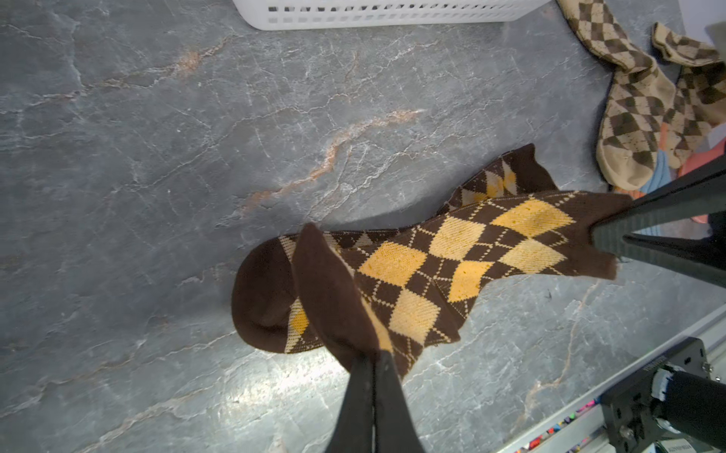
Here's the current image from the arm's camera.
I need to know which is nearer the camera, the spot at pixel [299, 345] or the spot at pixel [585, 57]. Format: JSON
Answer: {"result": "spot at pixel [299, 345]"}
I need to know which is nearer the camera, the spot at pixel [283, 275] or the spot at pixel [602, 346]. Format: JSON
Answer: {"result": "spot at pixel [283, 275]"}
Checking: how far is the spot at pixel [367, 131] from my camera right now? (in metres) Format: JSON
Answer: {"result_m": 0.217}
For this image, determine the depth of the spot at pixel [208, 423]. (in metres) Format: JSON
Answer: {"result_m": 0.167}
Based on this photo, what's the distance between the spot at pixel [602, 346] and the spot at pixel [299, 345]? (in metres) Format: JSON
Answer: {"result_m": 0.335}
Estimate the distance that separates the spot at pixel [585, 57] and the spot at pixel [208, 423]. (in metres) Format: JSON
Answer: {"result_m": 0.514}
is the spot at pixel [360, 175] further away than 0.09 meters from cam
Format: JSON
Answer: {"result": true}
